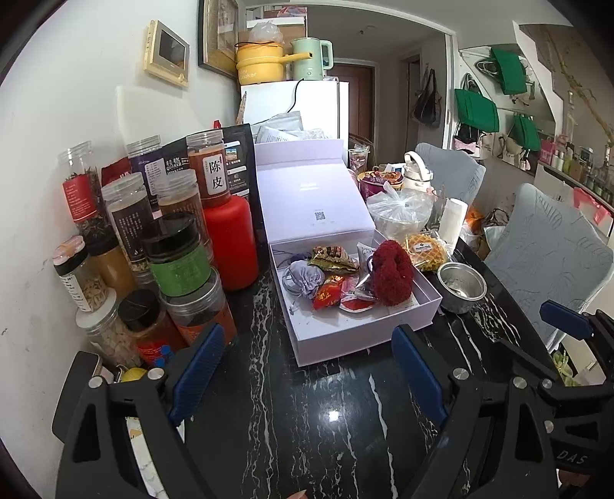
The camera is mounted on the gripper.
What's the extra depth of the open box at (357, 334) beyond the jars at (175, 253)?
A: 11.4 cm B: 19.2 cm C: 6.7 cm D: 32.3 cm
C: 6.7 cm
Is the dark red scrunchie at (392, 271) set back farther from the camera than the black marble table at (292, 415)?
A: Yes B: No
A: Yes
How far does the camera sit from the lilac pouch at (305, 276)?
A: 51.2 cm B: 36.2 cm
B: 36.2 cm
Could you tell me how far apart the surface at (247, 374) and the open box at (357, 334) really are?
A: 21.8 cm B: 15.3 cm C: 31.3 cm
B: 15.3 cm
What's the depth to the red bottle at (230, 240)?
A: 72.0 cm B: 35.4 cm C: 17.4 cm
B: 35.4 cm
What's the depth of the surface at (252, 111) in this frame?
A: 40.8 cm B: 92.1 cm C: 27.1 cm D: 61.3 cm
B: 92.1 cm
If I drew a straight line from the dark red scrunchie at (392, 271) to the red bottle at (230, 240), how long would it be?
A: 34.8 cm B: 24.6 cm C: 49.2 cm
B: 24.6 cm
Work out how far the surface at (397, 141) is from the camera's viewpoint.
A: 633.3 cm B: 288.1 cm C: 1391.9 cm
B: 288.1 cm
